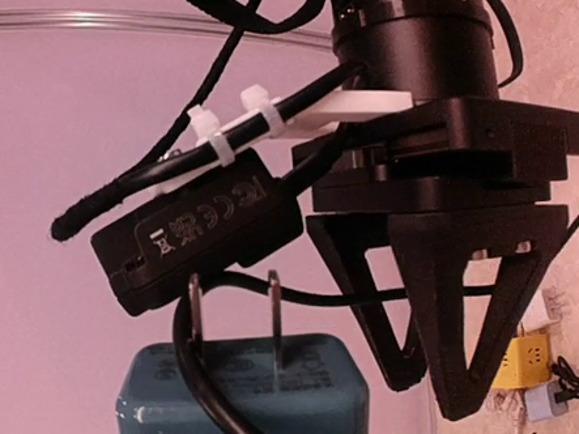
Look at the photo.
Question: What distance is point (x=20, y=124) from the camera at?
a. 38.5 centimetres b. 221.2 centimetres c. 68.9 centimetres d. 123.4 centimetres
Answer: c

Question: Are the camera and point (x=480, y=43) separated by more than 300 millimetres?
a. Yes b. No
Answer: b

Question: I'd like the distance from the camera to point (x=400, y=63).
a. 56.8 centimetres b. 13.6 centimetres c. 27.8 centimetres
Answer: b

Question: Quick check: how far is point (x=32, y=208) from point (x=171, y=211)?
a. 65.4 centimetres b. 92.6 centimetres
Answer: a

